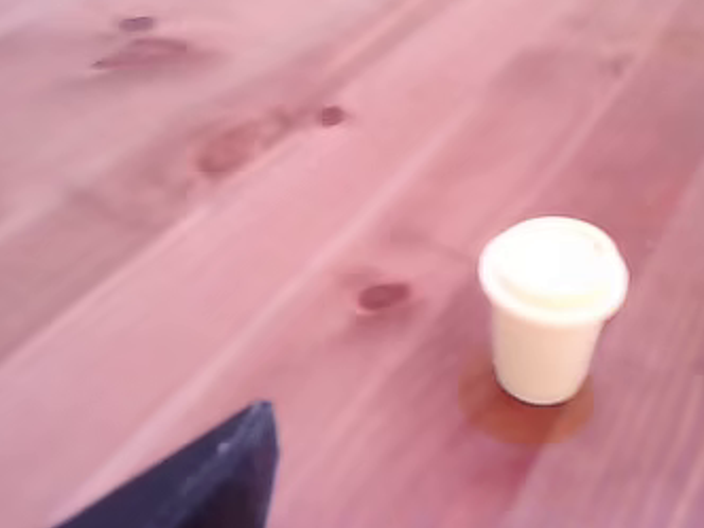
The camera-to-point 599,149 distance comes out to 0.346 m.
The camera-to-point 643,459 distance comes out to 0.242 m.
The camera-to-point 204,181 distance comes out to 0.333 m.
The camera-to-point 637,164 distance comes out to 0.339 m.
